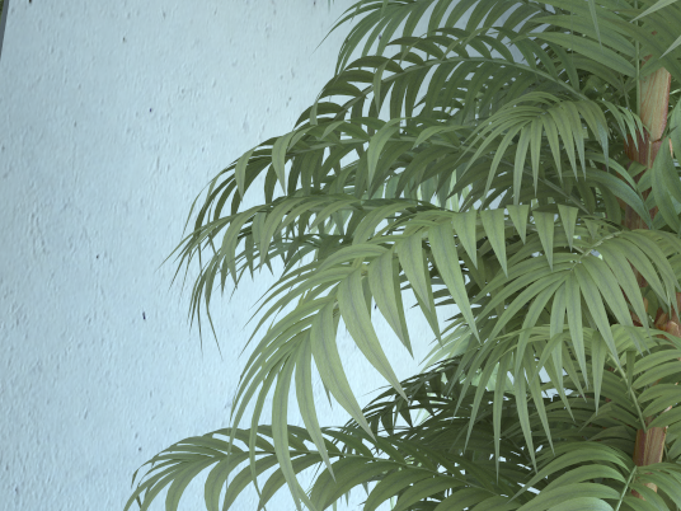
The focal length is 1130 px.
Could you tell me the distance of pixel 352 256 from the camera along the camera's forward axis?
0.74m

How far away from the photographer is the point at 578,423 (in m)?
1.01

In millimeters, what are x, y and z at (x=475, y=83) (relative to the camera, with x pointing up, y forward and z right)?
(180, 1181, 142)

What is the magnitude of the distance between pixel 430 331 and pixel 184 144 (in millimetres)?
619

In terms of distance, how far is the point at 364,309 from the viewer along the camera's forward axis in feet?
2.23

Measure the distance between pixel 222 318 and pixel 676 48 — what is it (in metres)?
1.17

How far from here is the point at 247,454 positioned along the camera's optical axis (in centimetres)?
91

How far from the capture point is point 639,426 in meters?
0.97

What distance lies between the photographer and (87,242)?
72.7 inches

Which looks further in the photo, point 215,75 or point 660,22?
point 215,75

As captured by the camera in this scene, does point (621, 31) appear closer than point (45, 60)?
Yes

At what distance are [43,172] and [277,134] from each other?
42 cm

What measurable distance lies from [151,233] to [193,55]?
0.31 metres

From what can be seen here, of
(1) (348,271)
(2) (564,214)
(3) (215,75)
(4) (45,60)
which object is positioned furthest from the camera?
(3) (215,75)

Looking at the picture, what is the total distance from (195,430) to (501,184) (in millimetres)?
1072

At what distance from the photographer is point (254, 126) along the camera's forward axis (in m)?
1.99

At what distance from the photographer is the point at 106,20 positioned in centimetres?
184

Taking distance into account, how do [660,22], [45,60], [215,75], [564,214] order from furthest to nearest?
[215,75]
[45,60]
[660,22]
[564,214]

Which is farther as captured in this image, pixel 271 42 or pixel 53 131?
pixel 271 42

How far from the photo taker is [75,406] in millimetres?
1850

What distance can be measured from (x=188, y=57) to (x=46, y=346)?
1.74ft

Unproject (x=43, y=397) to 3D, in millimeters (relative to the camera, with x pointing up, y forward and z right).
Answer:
(-227, 1822, -471)

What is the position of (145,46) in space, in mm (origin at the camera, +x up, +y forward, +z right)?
(340, 1879, -317)
